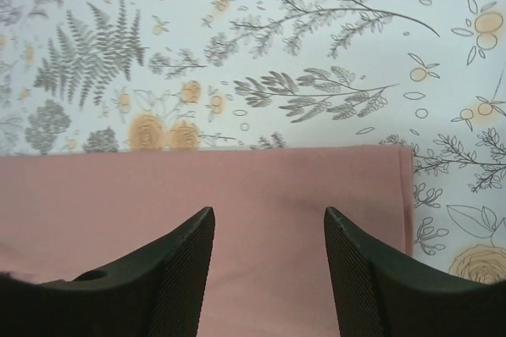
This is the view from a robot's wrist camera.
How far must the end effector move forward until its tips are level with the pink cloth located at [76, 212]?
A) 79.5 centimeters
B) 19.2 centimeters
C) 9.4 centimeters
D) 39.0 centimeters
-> C
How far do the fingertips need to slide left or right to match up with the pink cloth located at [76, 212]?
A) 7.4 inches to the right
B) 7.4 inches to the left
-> B
